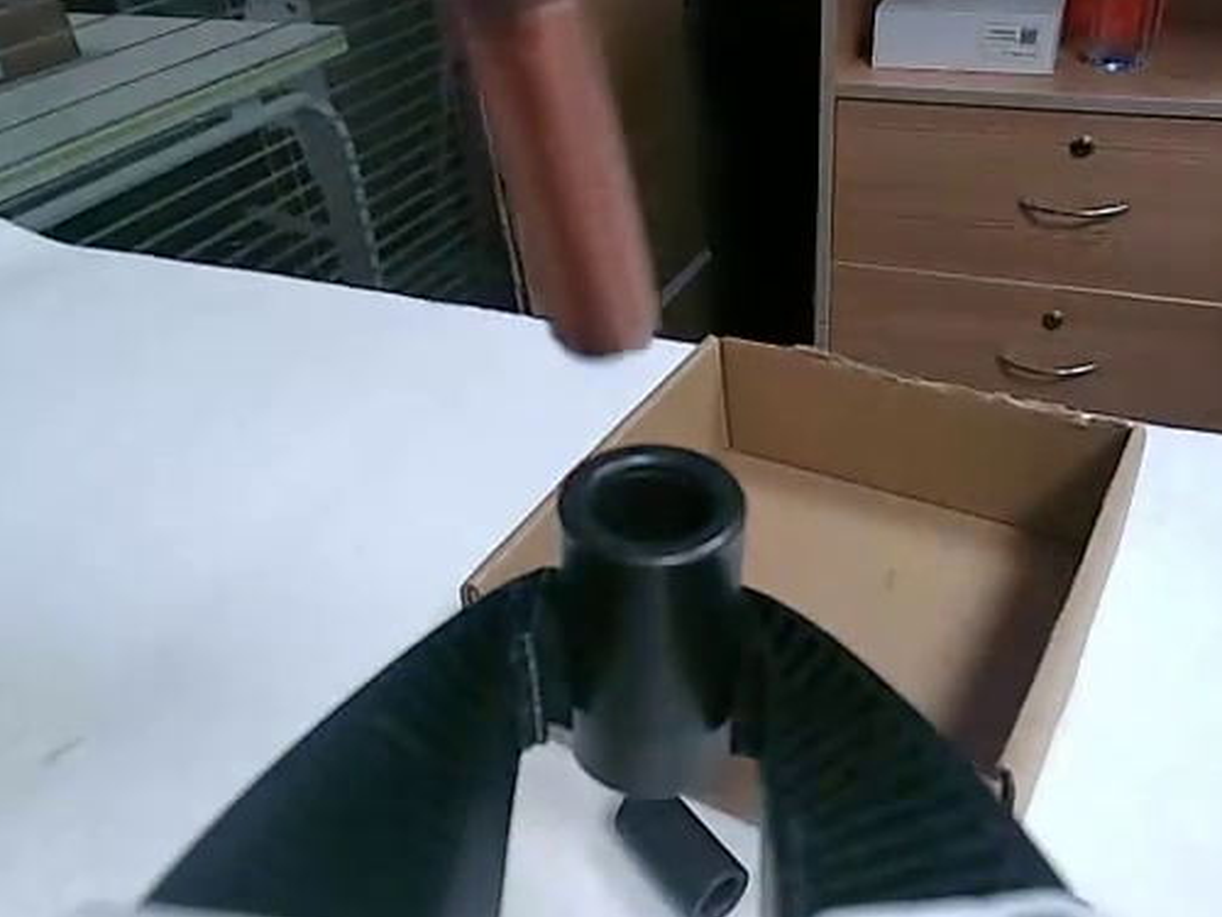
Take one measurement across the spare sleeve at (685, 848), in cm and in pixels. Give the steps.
True size ≈ 1.9 cm
Endpoints: (650, 881), (708, 828)
Apparent size = √((708 - 650)² + (881 - 828)²) = 79 px
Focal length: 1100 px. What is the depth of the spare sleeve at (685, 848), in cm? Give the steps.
Distance from the camera = focal length × true size / apparent size = 1100 × 1.9 / 79 = 26.5 cm
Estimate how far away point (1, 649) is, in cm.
36.8
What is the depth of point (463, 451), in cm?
45.2
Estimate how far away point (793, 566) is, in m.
0.378
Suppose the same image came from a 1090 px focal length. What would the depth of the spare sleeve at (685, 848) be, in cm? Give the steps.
Distance from the camera = focal length × true size / apparent size = 1090 × 1.9 / 79 = 26.2 cm
